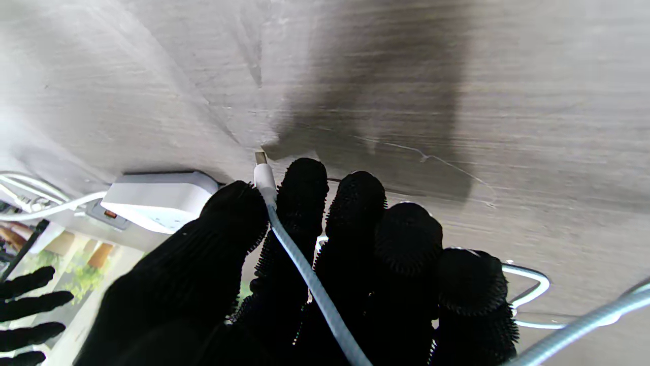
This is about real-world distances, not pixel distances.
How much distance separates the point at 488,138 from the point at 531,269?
0.112 metres

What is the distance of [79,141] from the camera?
0.606 ft

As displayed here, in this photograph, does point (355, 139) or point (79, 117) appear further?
point (79, 117)

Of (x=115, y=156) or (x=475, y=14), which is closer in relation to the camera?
(x=475, y=14)

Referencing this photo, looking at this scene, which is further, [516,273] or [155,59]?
[516,273]

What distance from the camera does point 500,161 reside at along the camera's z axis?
0.302 feet

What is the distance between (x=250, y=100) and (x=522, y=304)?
22.7 cm

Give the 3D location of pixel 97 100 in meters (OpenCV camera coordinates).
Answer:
(-0.106, -0.045, 0.132)

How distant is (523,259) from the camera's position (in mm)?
146

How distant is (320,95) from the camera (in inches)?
3.53

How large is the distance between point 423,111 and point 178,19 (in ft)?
0.252

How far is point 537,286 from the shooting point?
16.9 cm

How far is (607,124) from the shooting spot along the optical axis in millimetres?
70

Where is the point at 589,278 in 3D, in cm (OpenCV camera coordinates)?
(14.2, 4.4, 14.2)

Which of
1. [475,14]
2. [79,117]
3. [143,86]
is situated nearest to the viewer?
[475,14]

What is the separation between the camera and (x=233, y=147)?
0.133 metres

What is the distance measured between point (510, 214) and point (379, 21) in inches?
3.81

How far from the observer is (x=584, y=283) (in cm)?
14.9

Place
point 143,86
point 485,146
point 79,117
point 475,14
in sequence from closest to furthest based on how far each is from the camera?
point 475,14
point 485,146
point 143,86
point 79,117

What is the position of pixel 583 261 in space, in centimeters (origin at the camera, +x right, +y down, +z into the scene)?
(12.6, 3.2, 13.0)

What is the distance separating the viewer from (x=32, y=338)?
0.287 metres

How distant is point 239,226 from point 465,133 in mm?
75

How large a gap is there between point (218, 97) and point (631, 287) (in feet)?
0.715
